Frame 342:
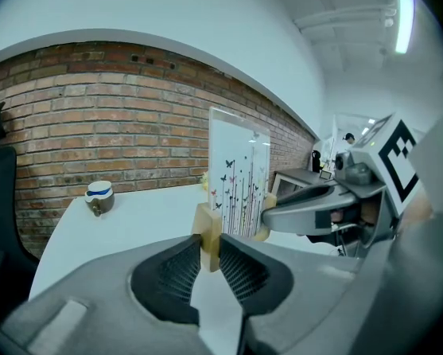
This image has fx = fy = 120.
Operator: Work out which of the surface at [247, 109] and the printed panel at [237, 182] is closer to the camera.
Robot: The printed panel at [237, 182]
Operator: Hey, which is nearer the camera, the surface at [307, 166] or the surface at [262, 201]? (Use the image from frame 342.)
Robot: The surface at [262, 201]
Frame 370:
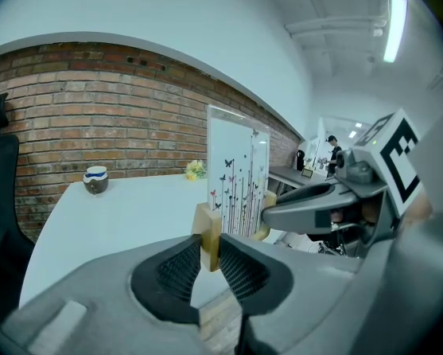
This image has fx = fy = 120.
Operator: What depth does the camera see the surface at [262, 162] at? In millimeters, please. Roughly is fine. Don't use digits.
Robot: One hundred forty-one millimetres
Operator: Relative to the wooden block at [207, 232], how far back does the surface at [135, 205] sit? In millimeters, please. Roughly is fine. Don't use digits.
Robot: Two hundred twenty-nine millimetres
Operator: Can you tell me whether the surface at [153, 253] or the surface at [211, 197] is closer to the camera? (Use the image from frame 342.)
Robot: The surface at [153, 253]
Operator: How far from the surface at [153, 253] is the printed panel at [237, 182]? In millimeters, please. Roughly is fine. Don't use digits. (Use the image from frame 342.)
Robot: Ninety-six millimetres
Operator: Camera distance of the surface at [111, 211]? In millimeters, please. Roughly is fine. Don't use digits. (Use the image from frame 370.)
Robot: Two hundred seventy millimetres
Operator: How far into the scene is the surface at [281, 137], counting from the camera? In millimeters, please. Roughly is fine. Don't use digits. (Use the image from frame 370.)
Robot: One thousand seven hundred fifty-six millimetres
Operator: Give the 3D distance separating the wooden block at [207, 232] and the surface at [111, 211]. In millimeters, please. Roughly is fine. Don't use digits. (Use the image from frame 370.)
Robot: Three hundred fifty-eight millimetres
